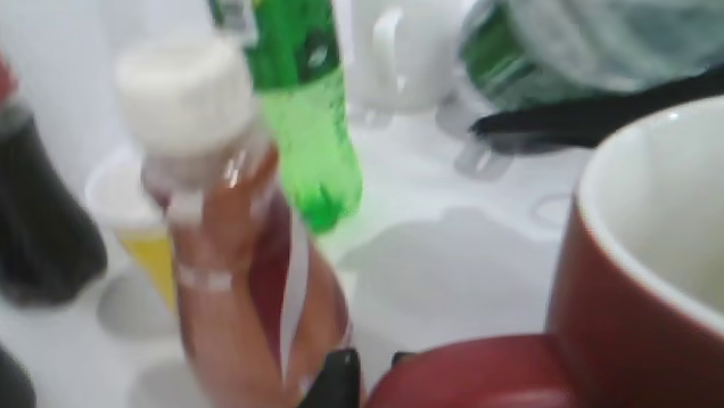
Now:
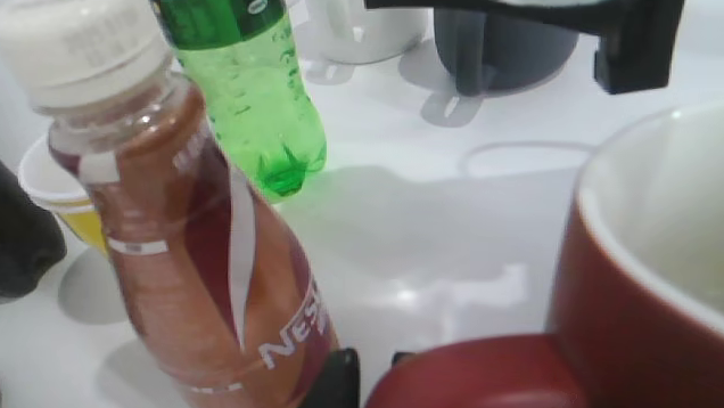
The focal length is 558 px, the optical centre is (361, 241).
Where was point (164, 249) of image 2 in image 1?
[228, 283]
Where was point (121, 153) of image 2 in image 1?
[207, 195]
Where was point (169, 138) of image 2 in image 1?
[248, 187]
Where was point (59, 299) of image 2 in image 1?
[98, 314]
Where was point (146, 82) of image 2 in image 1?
[236, 137]
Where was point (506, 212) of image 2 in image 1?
[531, 270]
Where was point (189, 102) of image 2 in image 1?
[268, 155]
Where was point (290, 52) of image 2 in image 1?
[340, 101]
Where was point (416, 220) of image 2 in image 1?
[444, 269]
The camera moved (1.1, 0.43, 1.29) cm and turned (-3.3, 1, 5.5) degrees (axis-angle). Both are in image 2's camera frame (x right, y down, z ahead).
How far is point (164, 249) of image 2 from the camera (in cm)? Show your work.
Match in image 1: (228, 283)
Lens distortion: small
Corrected for the turn = (228, 283) rotated by (3.3, -1, -5.5) degrees = (221, 264)
Parallax in x = 221 - 164 = 57 px
Pixels from centre = 221 - 361 = -140 px
Depth = (focal length * move right - pixels from centre * move ahead) / parallax = (558 * 1.1 - (-140) * 1.29) / 57 = (613.8 - (-180.6)) / 57 = 794.4 / 57 = 13.9 cm
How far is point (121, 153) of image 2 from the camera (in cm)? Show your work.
Match in image 1: (207, 195)
Lens distortion: small
Corrected for the turn = (207, 195) rotated by (3.3, -1, -5.5) degrees = (190, 178)
Parallax in x = 190 - 121 = 69 px
Pixels from centre = 190 - 361 = -171 px
Depth = (focal length * move right - pixels from centre * move ahead) / parallax = (558 * 1.1 - (-171) * 1.29) / 69 = (613.8 - (-220.59)) / 69 = 834.39 / 69 = 12.1 cm
